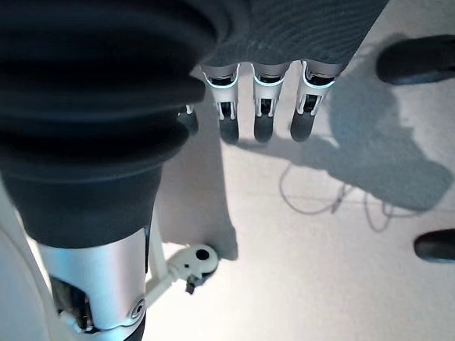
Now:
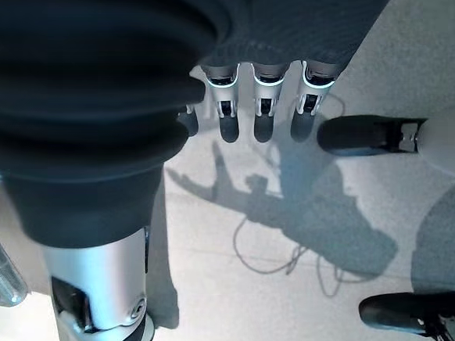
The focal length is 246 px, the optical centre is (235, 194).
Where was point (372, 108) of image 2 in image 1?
[441, 27]
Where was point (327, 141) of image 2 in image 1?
[387, 71]
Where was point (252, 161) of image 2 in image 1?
hidden
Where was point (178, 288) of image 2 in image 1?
[236, 227]
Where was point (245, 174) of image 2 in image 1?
hidden
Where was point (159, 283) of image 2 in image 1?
[219, 222]
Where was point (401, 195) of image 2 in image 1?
out of view
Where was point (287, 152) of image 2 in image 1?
[340, 88]
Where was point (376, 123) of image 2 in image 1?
[444, 43]
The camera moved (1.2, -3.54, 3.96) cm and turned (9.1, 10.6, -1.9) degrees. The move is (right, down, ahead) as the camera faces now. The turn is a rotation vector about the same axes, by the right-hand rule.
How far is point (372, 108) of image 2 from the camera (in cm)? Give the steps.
Match in image 1: (441, 27)
Lens distortion: small
Corrected for the turn = (441, 27) rotated by (-9.1, -10.6, 1.9) degrees = (365, 99)
Disparity in y = 99 - 108 = -9 px, too small to triangulate
Depth by eye: about 44.8 cm
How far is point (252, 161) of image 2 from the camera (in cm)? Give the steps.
Match in image 1: hidden, so can't triangulate
Depth by eye: about 50.6 cm
